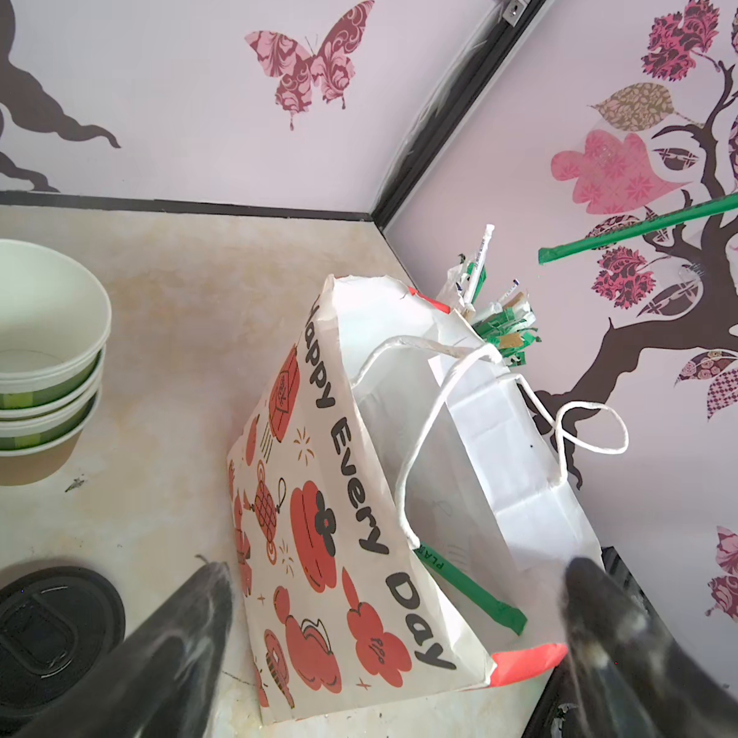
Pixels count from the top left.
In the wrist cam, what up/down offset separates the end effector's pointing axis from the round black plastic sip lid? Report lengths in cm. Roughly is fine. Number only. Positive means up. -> -18
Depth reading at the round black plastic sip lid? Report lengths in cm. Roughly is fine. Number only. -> 26
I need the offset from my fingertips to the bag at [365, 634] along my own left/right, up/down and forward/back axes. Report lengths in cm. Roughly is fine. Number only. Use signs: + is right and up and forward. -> (-1, -12, 6)
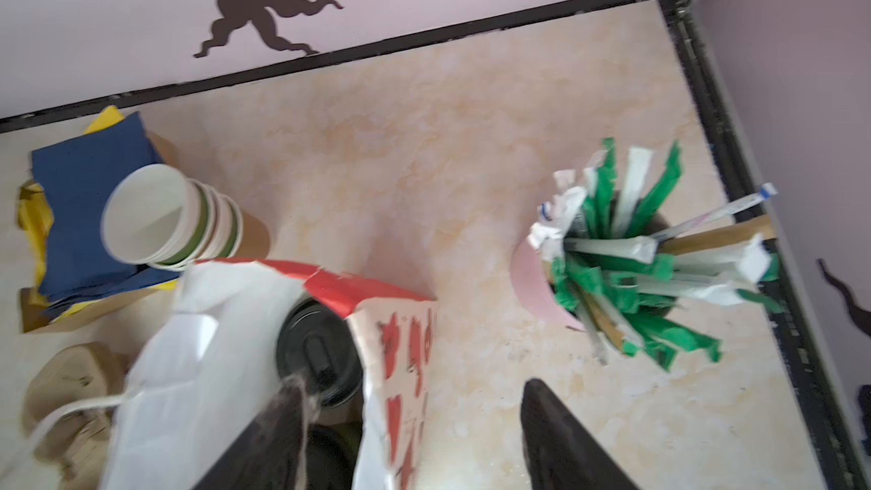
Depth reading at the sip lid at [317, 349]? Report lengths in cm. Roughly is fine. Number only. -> 29
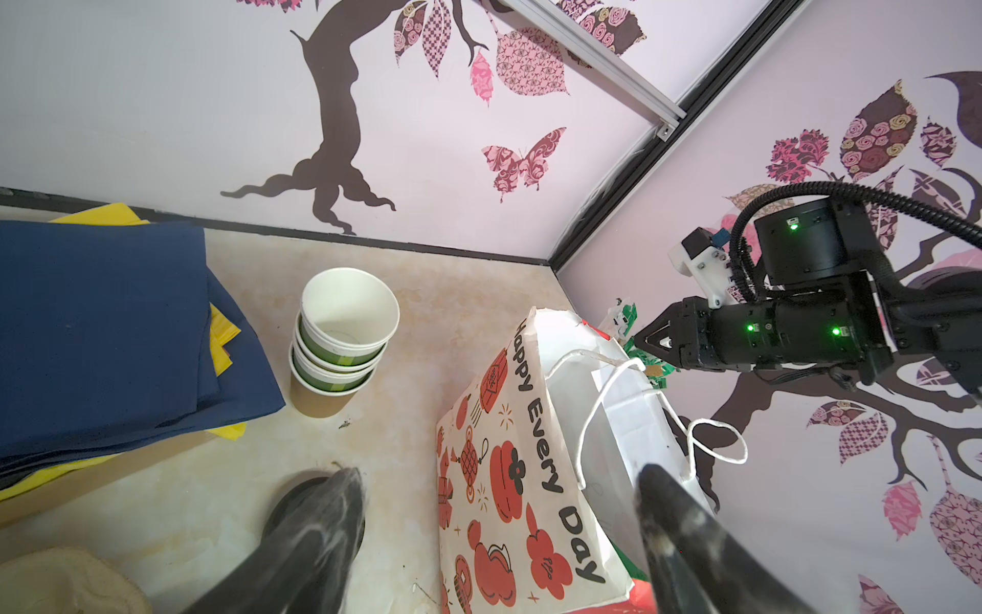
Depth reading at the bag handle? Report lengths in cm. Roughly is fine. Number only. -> 34
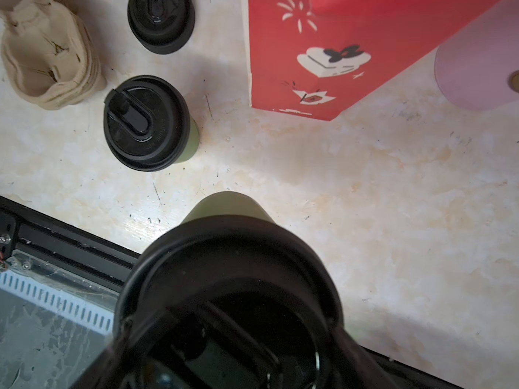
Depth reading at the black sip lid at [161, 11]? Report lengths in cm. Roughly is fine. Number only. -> 32
